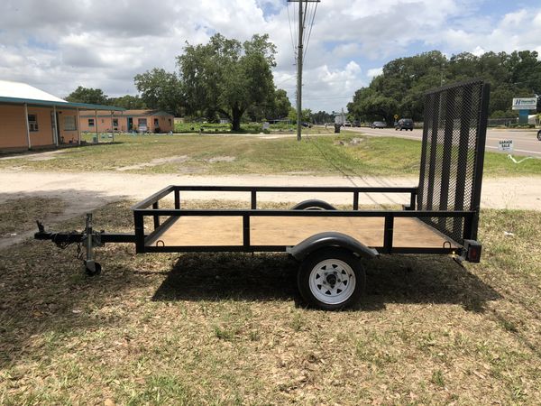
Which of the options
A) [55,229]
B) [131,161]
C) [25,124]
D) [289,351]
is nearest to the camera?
[289,351]

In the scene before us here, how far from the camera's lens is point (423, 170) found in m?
5.61

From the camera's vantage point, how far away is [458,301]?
444 centimetres

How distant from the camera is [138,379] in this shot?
3.05 metres

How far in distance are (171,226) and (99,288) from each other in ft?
3.26

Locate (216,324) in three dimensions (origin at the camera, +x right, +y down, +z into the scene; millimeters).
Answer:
(-450, 1017, 3861)

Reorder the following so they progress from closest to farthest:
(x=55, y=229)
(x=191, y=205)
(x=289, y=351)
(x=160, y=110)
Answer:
(x=289, y=351), (x=55, y=229), (x=191, y=205), (x=160, y=110)

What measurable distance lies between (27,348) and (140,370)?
949 mm

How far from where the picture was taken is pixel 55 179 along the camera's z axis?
1366cm

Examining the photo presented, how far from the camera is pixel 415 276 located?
203 inches

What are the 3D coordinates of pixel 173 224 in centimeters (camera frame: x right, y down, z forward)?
(-110, 24, 523)

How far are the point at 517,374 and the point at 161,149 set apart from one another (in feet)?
90.4

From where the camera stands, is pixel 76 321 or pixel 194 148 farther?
pixel 194 148

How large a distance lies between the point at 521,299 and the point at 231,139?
42229mm

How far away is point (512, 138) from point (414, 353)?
3397 cm

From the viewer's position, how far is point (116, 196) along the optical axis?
10477 millimetres

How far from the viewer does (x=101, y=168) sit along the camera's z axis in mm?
16891

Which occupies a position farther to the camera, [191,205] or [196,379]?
[191,205]

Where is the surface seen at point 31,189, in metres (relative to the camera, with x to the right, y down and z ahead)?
(-6.21, -0.36, 11.94)

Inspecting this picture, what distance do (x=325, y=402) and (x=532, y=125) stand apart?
69218 millimetres

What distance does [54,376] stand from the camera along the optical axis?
10.1 ft

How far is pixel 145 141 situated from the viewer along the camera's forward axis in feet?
137

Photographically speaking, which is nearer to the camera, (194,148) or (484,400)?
(484,400)
